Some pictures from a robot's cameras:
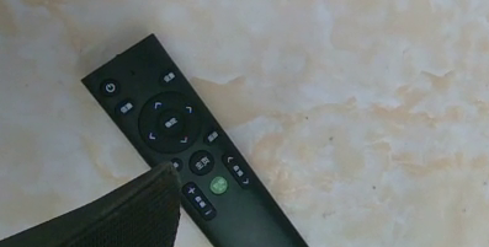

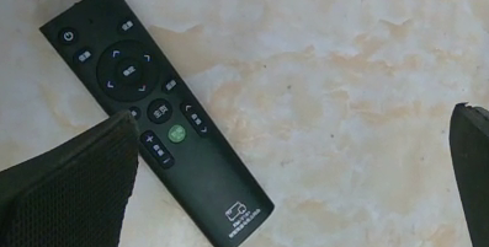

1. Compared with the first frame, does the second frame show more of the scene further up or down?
Down
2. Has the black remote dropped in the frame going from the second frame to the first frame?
Yes
